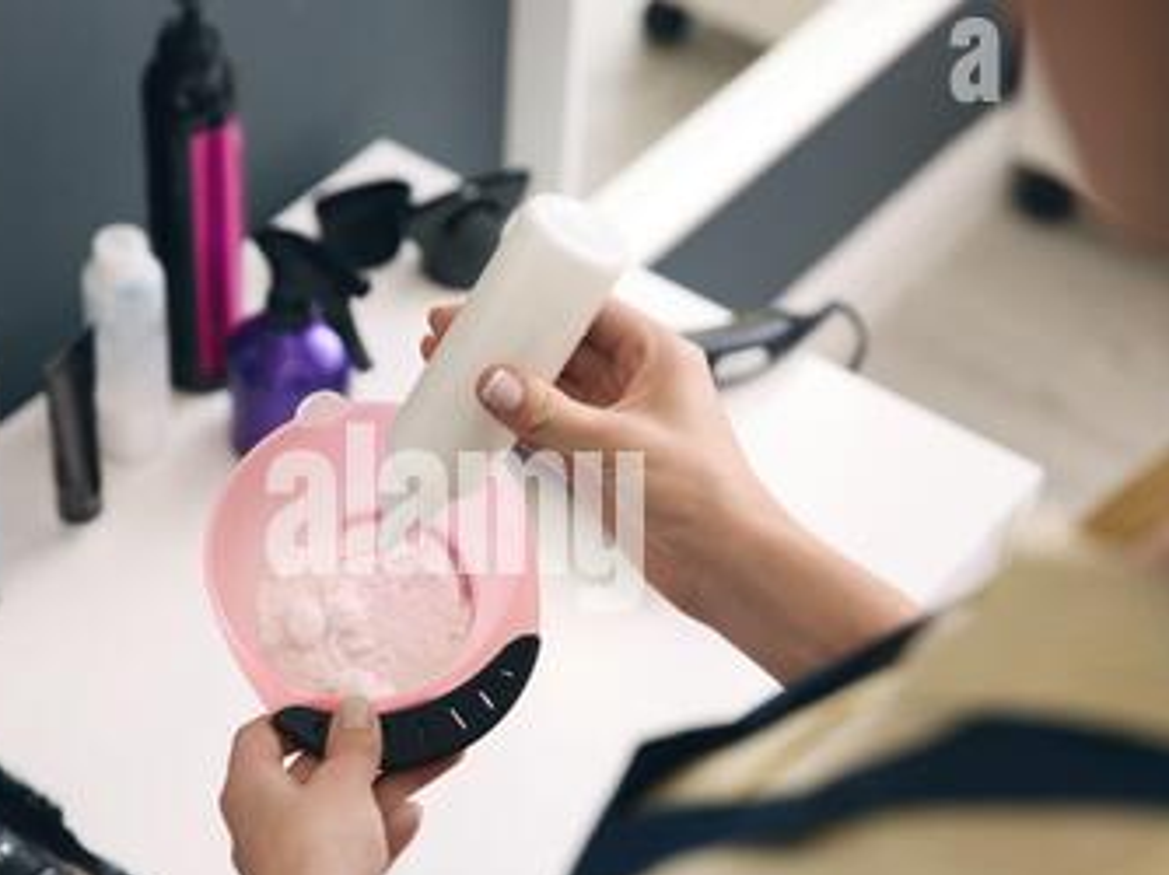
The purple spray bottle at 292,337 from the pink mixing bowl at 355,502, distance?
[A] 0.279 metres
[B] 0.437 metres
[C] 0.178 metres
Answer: A
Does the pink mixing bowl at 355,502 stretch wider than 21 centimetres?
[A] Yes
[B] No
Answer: B
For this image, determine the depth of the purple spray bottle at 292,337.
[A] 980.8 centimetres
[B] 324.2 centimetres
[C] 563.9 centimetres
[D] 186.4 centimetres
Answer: D
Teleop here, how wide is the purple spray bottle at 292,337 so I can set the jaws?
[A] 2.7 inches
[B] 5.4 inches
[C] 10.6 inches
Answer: A
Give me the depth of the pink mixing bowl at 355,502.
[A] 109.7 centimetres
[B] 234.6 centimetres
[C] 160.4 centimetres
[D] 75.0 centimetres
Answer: C
